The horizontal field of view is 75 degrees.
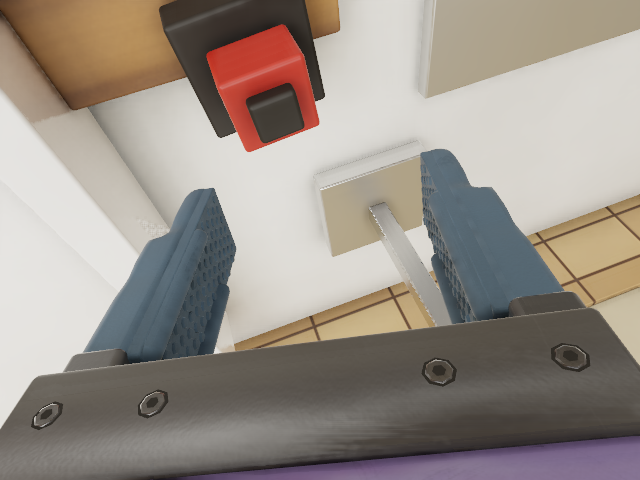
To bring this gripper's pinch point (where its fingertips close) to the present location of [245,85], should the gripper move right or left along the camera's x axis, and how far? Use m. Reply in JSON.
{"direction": "left", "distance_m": 0.029}

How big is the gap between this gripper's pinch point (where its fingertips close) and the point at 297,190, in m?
0.182

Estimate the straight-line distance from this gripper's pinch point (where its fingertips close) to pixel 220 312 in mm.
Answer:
53

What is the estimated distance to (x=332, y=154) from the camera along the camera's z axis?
1.034 ft

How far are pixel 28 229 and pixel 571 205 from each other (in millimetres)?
535

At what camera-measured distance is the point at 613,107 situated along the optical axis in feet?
1.261

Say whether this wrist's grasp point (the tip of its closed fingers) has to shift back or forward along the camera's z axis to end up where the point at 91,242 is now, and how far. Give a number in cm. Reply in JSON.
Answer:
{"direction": "forward", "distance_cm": 5.8}

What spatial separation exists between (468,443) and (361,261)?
393 mm

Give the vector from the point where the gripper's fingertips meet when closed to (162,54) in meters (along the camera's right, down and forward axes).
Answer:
(-0.074, -0.074, 0.044)

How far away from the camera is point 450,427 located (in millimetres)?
53

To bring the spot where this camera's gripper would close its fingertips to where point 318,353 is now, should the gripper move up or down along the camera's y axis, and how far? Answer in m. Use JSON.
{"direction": "down", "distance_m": 0.031}

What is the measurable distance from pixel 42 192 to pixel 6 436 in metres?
0.146

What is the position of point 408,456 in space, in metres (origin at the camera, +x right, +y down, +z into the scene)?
(0.011, 0.027, 0.053)

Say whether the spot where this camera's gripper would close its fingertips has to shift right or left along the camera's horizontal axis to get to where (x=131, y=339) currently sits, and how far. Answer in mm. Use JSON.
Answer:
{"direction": "left", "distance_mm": 42}

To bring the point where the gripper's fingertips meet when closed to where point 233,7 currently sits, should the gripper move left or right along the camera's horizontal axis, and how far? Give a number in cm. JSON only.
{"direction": "left", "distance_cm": 3.6}

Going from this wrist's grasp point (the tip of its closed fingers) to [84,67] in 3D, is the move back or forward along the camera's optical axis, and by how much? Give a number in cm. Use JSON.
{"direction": "forward", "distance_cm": 3.7}

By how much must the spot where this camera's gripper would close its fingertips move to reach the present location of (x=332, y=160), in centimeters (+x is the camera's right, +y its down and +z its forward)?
(0.9, -4.7, 16.7)

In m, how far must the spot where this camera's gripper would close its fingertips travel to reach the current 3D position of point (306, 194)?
0.188

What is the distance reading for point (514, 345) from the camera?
61mm

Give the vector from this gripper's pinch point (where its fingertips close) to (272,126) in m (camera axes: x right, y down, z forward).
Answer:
(-0.020, -0.033, 0.018)
